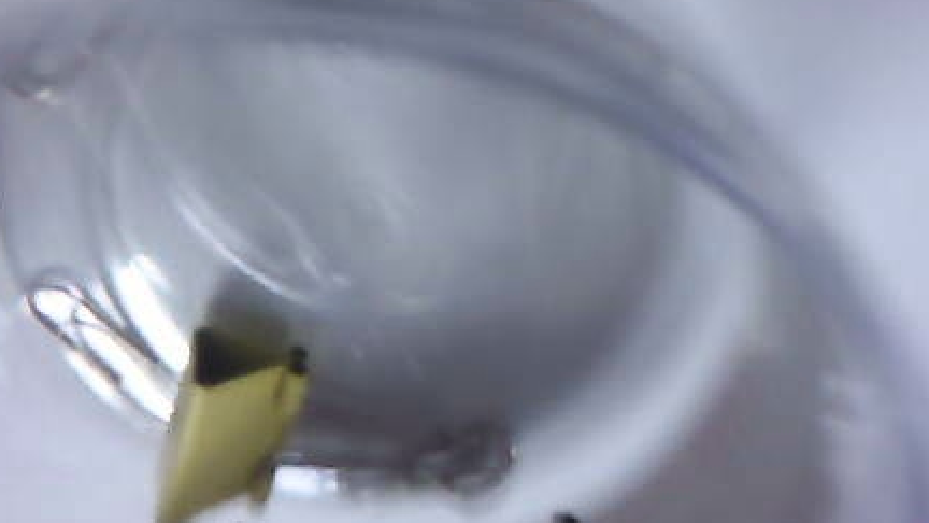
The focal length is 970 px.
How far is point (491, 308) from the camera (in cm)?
13.4
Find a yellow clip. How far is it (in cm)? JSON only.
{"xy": [241, 399], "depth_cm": 12.8}
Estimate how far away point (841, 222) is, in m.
0.13
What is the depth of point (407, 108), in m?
0.12
